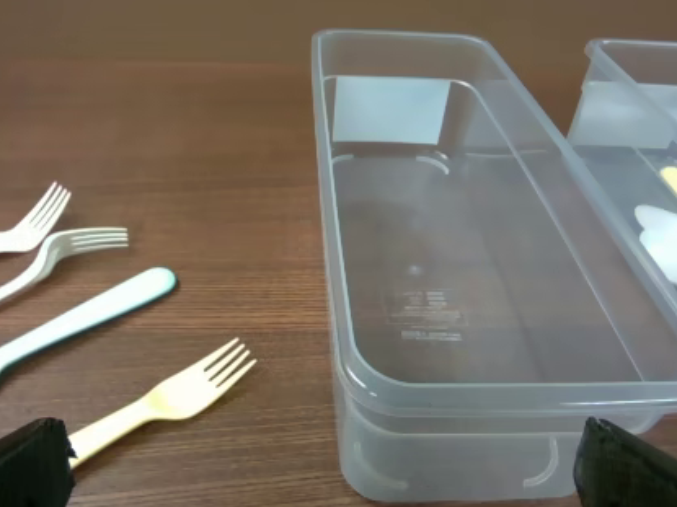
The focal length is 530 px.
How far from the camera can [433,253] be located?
360 millimetres

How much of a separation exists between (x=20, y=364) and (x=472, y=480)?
230mm

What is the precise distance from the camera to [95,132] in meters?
0.446

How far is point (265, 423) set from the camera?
25.6 cm

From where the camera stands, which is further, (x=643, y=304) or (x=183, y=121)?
(x=183, y=121)

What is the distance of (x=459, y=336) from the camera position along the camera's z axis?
1.007 ft

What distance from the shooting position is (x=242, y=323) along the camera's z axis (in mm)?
301

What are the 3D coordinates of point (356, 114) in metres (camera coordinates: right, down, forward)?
(0.014, -0.111, 0.426)

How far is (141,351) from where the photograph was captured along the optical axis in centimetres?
28.2

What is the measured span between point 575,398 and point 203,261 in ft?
0.771

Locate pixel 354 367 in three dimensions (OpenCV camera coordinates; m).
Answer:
(0.005, 0.038, 0.175)

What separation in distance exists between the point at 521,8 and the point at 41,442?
617mm

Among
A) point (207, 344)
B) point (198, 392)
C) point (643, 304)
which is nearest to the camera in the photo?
point (643, 304)

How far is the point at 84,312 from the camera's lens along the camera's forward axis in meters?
0.290

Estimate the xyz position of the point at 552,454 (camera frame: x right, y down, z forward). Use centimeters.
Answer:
(8.3, 7.8, 20.6)

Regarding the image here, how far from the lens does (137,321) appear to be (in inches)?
11.65

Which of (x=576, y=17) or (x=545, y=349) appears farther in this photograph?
(x=576, y=17)

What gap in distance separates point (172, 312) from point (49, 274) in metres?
0.084

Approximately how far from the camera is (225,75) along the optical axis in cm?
54.7

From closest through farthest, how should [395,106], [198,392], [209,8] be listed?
[198,392]
[395,106]
[209,8]

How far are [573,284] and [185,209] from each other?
0.867 ft

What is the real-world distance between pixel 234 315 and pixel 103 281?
0.280ft

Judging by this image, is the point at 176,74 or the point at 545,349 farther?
the point at 176,74
